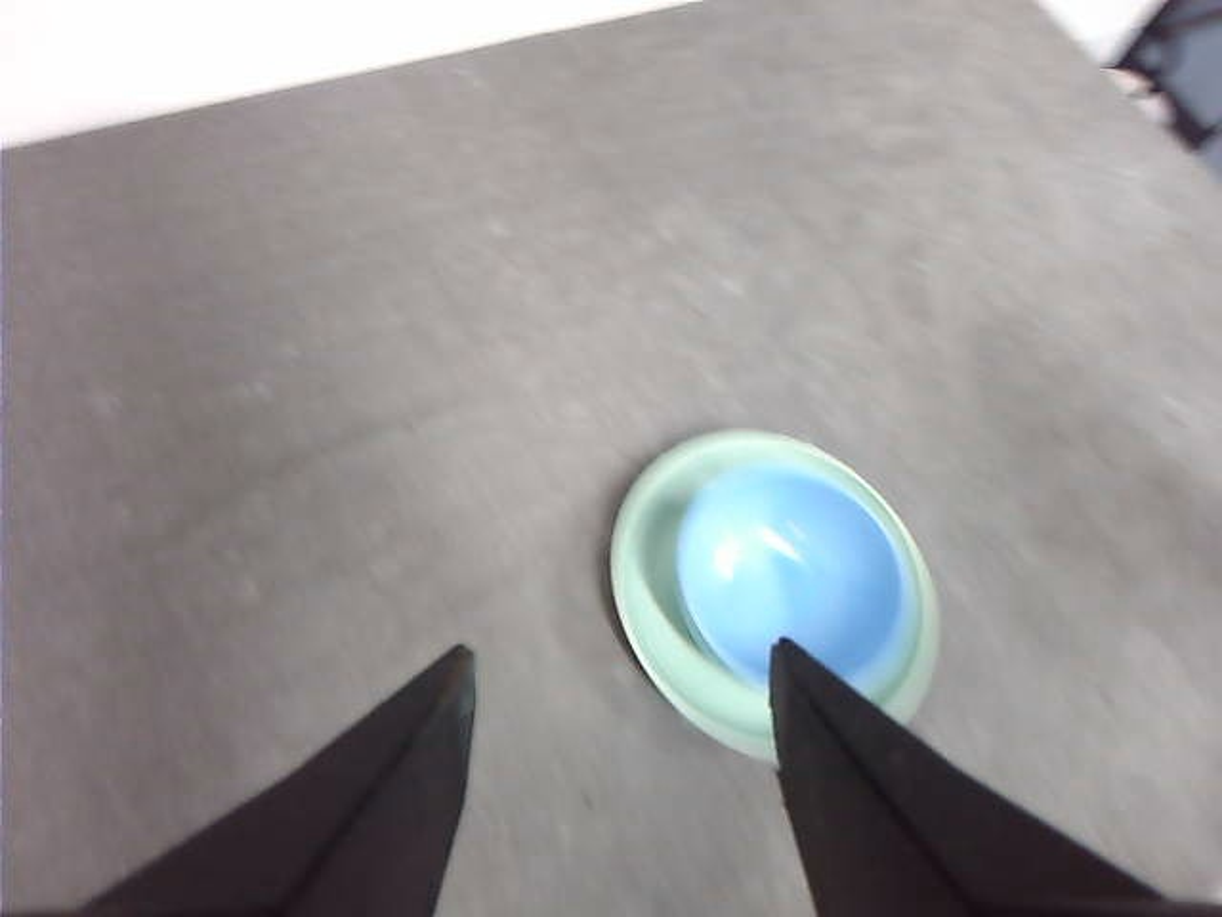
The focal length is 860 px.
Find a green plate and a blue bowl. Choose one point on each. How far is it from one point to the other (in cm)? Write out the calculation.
Green plate: at (659, 612), depth ≈ 50.6 cm
Blue bowl: at (787, 575), depth ≈ 53.9 cm
Offset in the image plane ≈ 8.3 cm
Depth offset = 53.9 − 50.6 = 3.3 cm
Total distance = √(offset in the image plane² + depth offset²) = √(8.3² + 3.3²) = 8.9 cm
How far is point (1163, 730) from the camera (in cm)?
56.2
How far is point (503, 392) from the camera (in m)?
0.553
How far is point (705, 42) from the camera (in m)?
0.755
